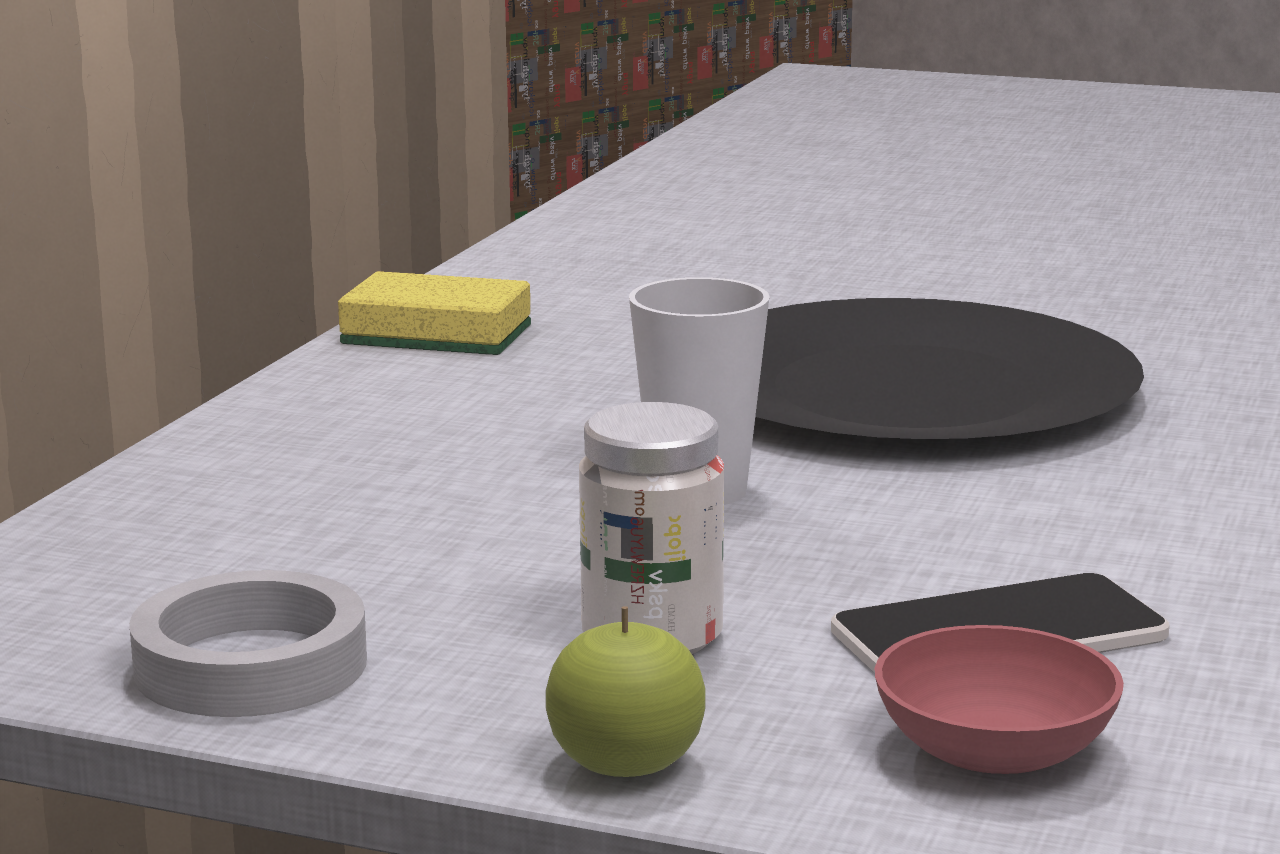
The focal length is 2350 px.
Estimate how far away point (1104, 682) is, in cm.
94.3
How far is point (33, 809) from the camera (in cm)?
180.0
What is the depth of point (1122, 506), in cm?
119.8
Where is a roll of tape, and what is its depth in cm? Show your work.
Location: (249, 672)
Edges: (132, 653), (365, 633)
Span in the image = √((365 - 132)² + (653 - 633)²) = 234 px
Physical span ≈ 9.8 cm
Depth = focal length × physical span / span in the image = 2350 × 9.8 / 234 = 98.4 cm
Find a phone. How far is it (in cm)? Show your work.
Location: (1023, 604)
Edges: (835, 635), (1149, 607)
Span in the image = √((1149 - 835)² + (635 - 607)²) = 315 px
Physical span ≈ 14.4 cm
Depth = focal length × physical span / span in the image = 2350 × 14.4 / 315 = 107.4 cm
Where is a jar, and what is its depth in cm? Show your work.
Location: (653, 520)
Edges: (580, 528), (723, 528)
Span in the image = 723 - 580 = 143 px
Physical span ≈ 6.2 cm
Depth = focal length × physical span / span in the image = 2350 × 6.2 / 143 = 101.9 cm
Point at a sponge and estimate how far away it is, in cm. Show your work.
Location: (435, 312)
Edges: (338, 306), (530, 319)
Span in the image = √((530 - 338)² + (319 - 306)²) = 192 px
Physical span ≈ 12.2 cm
Depth = focal length × physical span / span in the image = 2350 × 12.2 / 192 = 149.3 cm
